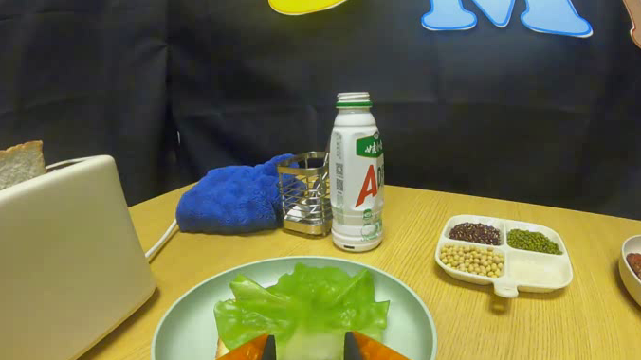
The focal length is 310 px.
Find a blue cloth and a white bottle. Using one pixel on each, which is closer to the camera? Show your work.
Blue cloth: at (231, 202), depth ≈ 43.1 cm
White bottle: at (354, 150), depth ≈ 32.1 cm
Comparison: 32.1 < 43.1
Answer: white bottle
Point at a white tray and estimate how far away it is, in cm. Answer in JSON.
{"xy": [535, 271], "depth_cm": 26.1}
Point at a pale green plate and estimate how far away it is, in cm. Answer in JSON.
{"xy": [190, 333], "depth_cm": 22.0}
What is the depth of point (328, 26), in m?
0.585
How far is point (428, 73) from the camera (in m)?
0.521
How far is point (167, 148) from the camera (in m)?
1.031
